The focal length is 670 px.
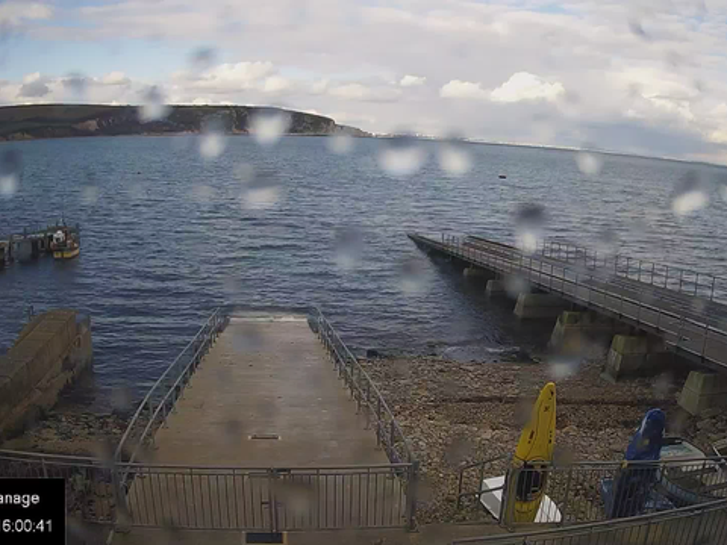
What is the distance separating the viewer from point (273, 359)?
16930mm

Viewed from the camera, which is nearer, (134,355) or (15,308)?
(134,355)

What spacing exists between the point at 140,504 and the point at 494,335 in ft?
79.5

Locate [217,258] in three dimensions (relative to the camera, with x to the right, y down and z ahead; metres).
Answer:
(-10.65, -1.05, 49.58)

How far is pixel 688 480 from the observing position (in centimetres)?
1066

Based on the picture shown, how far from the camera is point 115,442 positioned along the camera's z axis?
60.3 feet

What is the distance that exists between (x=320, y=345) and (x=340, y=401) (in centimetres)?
481

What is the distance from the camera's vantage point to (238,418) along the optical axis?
500 inches

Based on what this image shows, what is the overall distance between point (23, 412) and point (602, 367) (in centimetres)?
1931

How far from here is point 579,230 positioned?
70.1 m

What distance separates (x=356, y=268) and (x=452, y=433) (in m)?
30.2

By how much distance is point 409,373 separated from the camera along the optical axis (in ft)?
81.3

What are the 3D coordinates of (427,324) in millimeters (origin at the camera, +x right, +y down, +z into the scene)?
(3253, 2636, 33878)

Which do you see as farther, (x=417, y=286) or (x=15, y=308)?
(x=417, y=286)

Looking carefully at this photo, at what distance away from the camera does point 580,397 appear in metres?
21.6

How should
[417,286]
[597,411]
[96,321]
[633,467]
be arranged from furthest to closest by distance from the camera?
[417,286]
[96,321]
[597,411]
[633,467]

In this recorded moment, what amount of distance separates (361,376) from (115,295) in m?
26.9

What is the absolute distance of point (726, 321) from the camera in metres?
23.7

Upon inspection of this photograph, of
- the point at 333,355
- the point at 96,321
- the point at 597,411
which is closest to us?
the point at 333,355

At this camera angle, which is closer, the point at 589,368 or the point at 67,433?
the point at 67,433

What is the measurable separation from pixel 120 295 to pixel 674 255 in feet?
146

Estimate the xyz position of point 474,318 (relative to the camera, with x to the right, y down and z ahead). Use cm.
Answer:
(576, 239, 3467)

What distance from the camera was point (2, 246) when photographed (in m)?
44.2
